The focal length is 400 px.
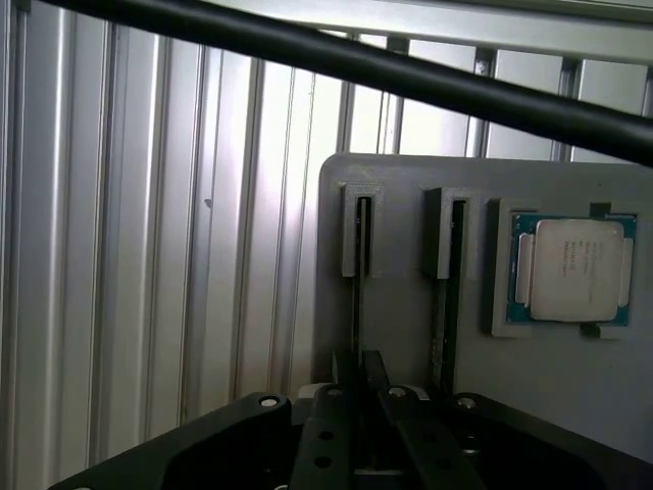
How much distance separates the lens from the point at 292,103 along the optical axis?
176 millimetres

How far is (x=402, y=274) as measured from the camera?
17.5 centimetres

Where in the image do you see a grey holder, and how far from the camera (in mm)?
(408,326), 177 mm

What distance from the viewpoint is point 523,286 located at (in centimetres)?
16.4

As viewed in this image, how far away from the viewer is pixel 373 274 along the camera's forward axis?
5.99 inches

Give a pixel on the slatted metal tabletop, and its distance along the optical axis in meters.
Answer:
[152, 254], 0.178 meters

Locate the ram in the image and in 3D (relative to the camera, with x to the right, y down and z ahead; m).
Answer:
(358, 295), at (0.013, 0.019, 0.164)

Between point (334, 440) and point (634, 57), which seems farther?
point (634, 57)

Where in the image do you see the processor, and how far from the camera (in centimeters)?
[571,267], 16.3 centimeters

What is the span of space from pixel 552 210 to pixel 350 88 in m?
0.104

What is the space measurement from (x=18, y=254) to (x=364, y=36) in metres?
0.180

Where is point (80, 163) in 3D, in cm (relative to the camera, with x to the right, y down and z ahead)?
(-10.7, -3.8, 17.4)

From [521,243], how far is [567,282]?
0.025 metres

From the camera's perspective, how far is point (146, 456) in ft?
0.258

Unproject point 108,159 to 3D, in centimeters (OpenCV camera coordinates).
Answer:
(-9.5, -4.0, 17.5)

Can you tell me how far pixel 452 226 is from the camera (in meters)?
0.155

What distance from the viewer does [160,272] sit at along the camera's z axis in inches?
7.05

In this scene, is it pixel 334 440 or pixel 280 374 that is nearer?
pixel 334 440

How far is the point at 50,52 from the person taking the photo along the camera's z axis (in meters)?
0.170

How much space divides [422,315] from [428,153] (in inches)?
2.82

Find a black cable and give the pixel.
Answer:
(408,72)
